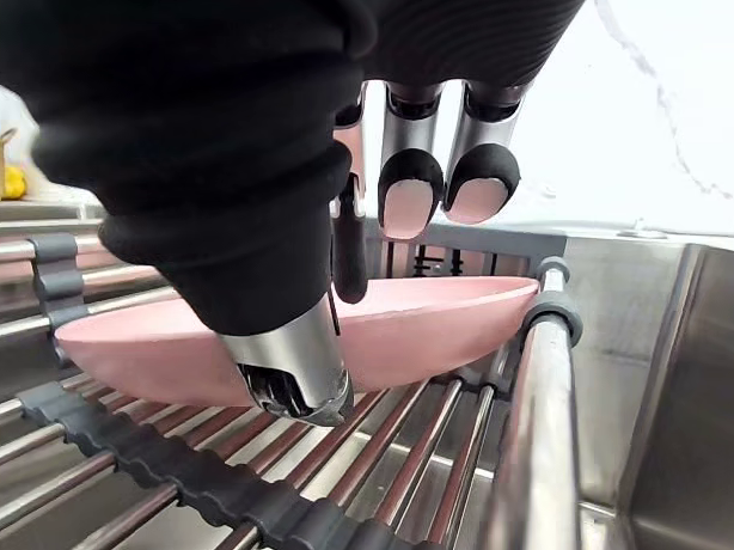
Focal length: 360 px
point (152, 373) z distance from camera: 0.115 m
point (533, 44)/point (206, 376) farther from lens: Point (206, 376)
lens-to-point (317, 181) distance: 0.056 m
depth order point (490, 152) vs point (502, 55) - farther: Point (490, 152)
